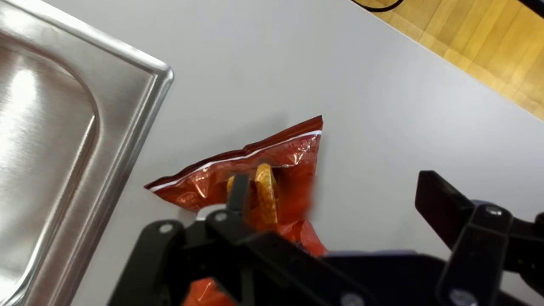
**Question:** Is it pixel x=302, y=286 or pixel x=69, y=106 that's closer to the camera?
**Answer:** Pixel x=302, y=286

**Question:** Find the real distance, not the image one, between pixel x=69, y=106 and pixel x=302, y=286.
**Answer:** 292 mm

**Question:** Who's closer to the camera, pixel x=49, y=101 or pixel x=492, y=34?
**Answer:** Pixel x=49, y=101

